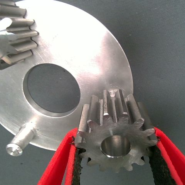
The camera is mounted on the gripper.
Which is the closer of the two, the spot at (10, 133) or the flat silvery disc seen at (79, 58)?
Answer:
That would be the flat silvery disc seen at (79, 58).
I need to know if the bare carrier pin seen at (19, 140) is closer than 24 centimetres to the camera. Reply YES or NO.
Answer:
YES
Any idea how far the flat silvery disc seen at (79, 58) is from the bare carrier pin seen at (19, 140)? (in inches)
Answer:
My estimate is 3.4 inches.
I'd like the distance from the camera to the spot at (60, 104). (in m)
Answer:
0.138 metres, roughly.
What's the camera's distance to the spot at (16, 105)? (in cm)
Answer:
Estimated at 13.6 centimetres.
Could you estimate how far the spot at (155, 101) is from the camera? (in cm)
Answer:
It's about 12.6 centimetres away.
